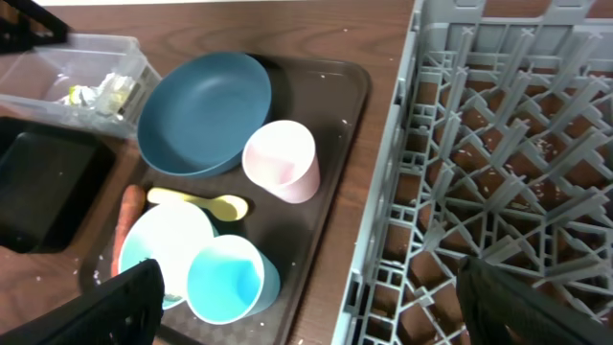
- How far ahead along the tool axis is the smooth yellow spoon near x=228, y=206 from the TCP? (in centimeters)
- About 26.5 centimeters along the axis.
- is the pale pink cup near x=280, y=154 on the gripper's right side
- No.
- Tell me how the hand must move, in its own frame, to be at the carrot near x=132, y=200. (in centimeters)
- The hand-frame displacement from the fingertips to the carrot near x=132, y=200 is 23.1 centimeters to the left, 13.7 centimeters down and 28.7 centimeters forward.
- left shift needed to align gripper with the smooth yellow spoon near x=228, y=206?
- Yes.
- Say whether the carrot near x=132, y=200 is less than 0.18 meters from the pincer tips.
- No.
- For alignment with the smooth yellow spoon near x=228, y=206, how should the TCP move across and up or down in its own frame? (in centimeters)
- Move the gripper 9.6 centimeters to the left and 13.2 centimeters down.
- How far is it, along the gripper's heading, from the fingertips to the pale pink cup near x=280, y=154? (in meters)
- The pale pink cup near x=280, y=154: 0.263 meters.
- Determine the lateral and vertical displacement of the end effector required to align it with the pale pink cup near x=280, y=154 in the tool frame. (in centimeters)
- The sideways and vertical offset from the gripper's axis to the pale pink cup near x=280, y=154 is 2.9 centimeters to the left and 6.1 centimeters down.
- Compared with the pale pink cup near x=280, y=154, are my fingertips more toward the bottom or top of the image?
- The fingertips are nearer the bottom of the image than the pale pink cup near x=280, y=154.
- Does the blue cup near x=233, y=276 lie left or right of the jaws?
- That's left.
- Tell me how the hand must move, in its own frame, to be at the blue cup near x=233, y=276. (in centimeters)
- The TCP reaches the blue cup near x=233, y=276 after a tool-frame translation of 7.9 centimeters to the left, 17.9 centimeters down and 19.3 centimeters forward.
